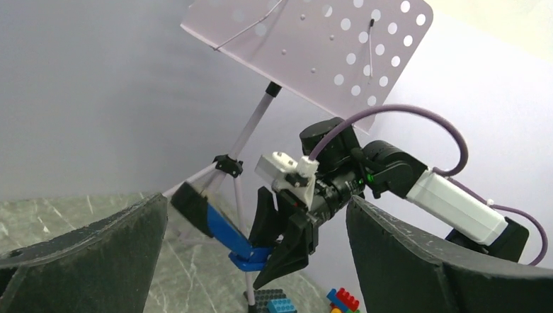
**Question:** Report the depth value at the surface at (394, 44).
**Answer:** The surface at (394, 44) sits about 58.7 cm away.

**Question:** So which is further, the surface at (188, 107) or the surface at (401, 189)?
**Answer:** The surface at (188, 107) is further away.

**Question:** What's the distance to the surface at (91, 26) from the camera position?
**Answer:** About 50.2 cm from the camera.

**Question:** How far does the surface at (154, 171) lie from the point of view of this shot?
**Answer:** Estimated at 82.1 cm.

